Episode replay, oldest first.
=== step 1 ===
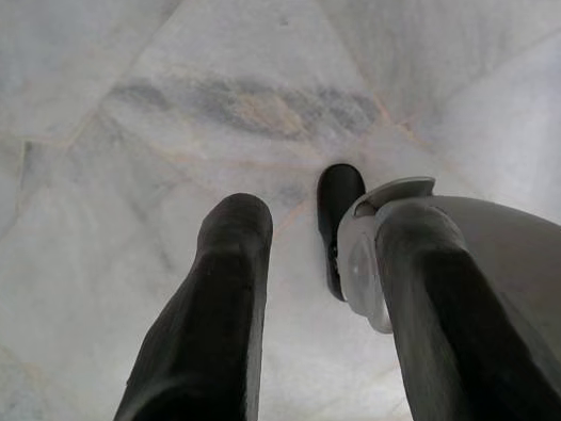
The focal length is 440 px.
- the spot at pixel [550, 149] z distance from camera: 59.9 cm
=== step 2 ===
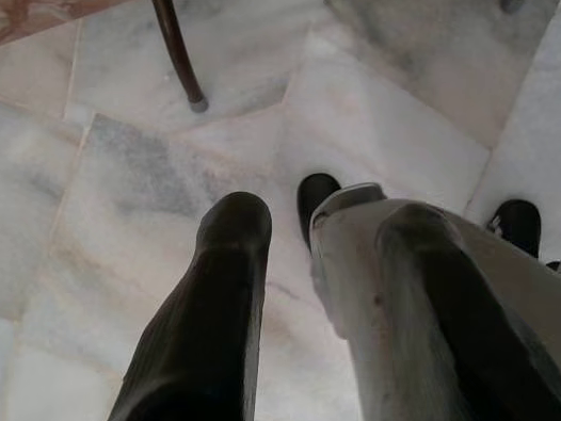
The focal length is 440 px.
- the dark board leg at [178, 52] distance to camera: 50.4 cm
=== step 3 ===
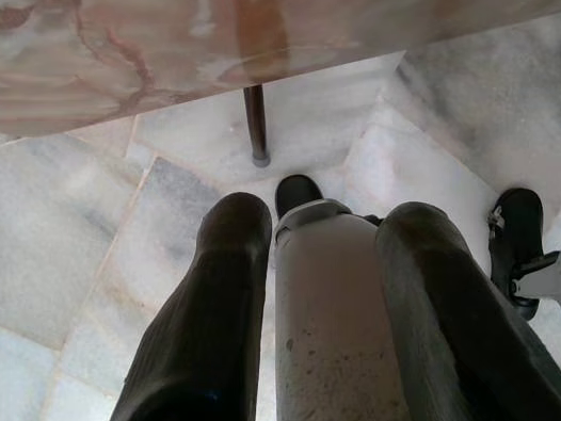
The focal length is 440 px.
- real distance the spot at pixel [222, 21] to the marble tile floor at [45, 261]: 55.2 cm
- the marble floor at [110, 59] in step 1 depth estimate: 61.2 cm
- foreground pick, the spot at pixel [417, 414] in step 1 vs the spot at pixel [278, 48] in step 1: the spot at pixel [417, 414] in step 1
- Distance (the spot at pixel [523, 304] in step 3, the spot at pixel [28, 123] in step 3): 57.0 cm
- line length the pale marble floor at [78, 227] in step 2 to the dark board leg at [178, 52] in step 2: 30.8 cm
